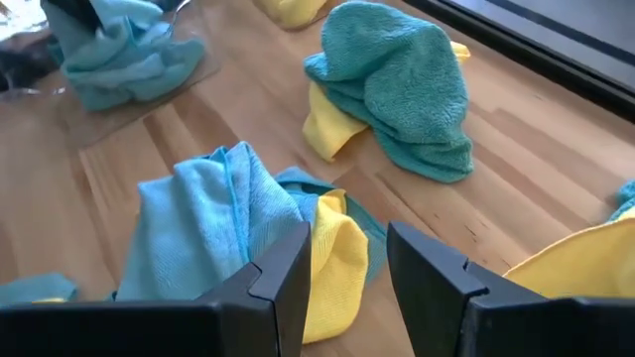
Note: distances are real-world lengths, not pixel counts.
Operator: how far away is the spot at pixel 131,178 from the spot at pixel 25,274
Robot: 0.140 m.
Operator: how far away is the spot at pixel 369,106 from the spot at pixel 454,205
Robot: 0.130 m.
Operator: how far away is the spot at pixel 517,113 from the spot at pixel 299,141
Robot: 0.242 m.
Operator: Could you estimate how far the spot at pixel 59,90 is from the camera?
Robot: 0.495 m.
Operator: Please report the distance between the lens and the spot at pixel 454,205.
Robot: 0.305 m.
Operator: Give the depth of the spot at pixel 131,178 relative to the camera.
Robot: 0.381 m.
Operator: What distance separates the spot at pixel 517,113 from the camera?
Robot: 0.348 m.
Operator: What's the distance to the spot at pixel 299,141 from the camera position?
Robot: 0.372 m.
